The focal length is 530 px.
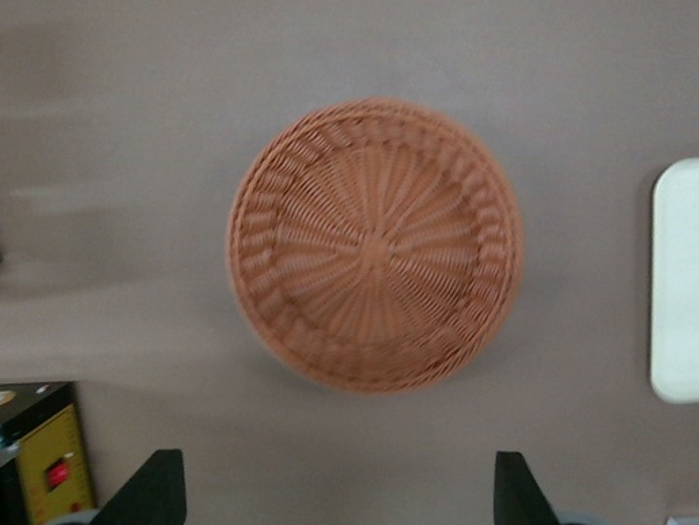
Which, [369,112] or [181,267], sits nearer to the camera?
[369,112]

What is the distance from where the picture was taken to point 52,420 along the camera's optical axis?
58.1cm

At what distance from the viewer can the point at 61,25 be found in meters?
0.569

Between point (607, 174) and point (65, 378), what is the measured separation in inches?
25.60

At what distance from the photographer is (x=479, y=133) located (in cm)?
54.9

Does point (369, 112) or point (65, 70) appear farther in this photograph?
point (65, 70)

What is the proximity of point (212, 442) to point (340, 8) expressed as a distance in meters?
0.501

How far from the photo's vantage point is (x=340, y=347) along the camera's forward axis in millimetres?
577

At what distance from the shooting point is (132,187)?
0.589m

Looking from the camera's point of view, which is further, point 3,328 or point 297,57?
point 3,328

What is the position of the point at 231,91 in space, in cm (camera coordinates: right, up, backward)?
(-12.1, 17.6, -56.4)

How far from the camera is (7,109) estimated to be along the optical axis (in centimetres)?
58.7

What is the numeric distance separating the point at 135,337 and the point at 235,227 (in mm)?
200

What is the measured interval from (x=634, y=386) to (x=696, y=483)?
0.149 meters

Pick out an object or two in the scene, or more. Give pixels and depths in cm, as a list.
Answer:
- basket (376,245): 56.3 cm

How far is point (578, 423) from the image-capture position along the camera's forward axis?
58.7 centimetres

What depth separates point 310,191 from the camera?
1.845ft

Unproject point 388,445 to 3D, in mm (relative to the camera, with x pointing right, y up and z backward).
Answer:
(46, -216, -610)
